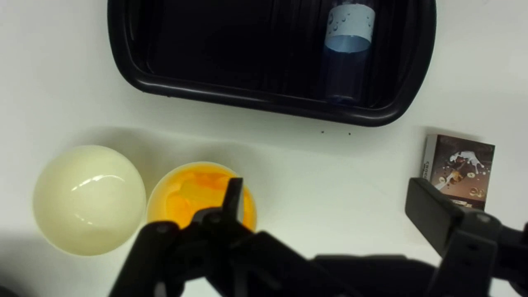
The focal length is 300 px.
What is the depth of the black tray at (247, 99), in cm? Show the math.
True size ~ 24.4 cm
Edges: (116, 63), (429, 63)
Apparent size = 429 - 116 = 313 px
Distance = focal length * true size / apparent size = 300 * 24.4 / 313 = 23.4 cm
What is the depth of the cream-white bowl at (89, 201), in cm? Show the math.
True size ~ 8.1 cm
Edges: (58, 155), (119, 246)
Apparent size = sqrt((119 - 58)**2 + (246 - 155)**2) = 110 px
Distance = focal length * true size / apparent size = 300 * 8.1 / 110 = 22.1 cm
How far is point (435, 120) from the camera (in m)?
0.269
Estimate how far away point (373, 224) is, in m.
0.269
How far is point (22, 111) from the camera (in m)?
0.262
